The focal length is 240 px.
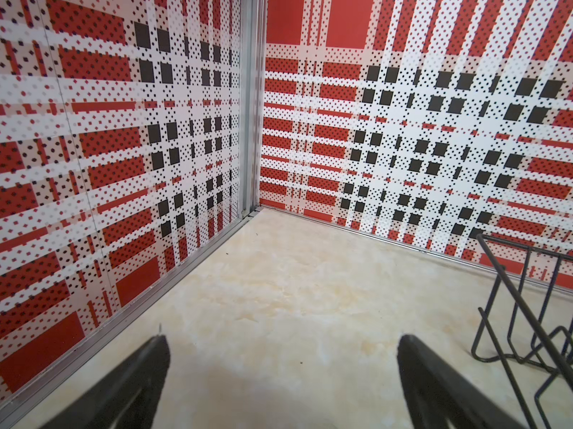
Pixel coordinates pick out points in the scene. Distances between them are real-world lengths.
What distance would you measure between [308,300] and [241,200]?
1.027ft

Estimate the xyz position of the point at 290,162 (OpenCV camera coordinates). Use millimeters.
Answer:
(10, -109, 537)

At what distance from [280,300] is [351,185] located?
29.6cm

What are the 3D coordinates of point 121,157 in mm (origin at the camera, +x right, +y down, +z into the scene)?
(-196, -63, 282)

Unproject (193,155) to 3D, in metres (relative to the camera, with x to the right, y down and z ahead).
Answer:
(-0.154, -0.092, 0.397)

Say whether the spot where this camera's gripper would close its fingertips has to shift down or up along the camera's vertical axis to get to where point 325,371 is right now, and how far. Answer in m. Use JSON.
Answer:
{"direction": "down", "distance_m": 0.097}

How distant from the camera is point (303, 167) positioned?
0.533 m

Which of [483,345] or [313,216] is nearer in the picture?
[483,345]

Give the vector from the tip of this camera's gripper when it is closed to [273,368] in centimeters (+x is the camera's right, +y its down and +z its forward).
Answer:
(-1.1, 9.3, 14.6)

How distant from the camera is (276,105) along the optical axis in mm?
498

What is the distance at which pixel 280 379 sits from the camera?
0.231m

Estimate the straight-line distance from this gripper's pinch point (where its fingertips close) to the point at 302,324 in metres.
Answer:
0.208

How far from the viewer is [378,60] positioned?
0.412 metres

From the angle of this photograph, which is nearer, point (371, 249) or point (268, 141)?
point (371, 249)

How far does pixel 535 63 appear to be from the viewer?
0.351 metres

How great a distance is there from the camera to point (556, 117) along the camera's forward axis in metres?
0.368

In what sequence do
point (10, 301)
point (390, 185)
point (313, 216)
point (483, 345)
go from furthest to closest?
point (313, 216)
point (390, 185)
point (483, 345)
point (10, 301)

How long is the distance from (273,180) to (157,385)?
49.8 cm

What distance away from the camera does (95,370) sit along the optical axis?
0.720 feet

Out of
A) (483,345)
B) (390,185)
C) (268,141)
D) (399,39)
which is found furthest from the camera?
(268,141)

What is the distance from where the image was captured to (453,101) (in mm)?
402

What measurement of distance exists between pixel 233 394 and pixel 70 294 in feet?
0.689

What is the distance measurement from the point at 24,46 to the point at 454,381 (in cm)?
32.8

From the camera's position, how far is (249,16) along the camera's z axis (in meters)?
0.422

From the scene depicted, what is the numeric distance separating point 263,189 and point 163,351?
50.5 cm

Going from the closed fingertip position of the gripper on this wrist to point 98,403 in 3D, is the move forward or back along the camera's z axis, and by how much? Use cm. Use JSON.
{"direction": "back", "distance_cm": 3.3}

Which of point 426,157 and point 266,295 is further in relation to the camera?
point 426,157
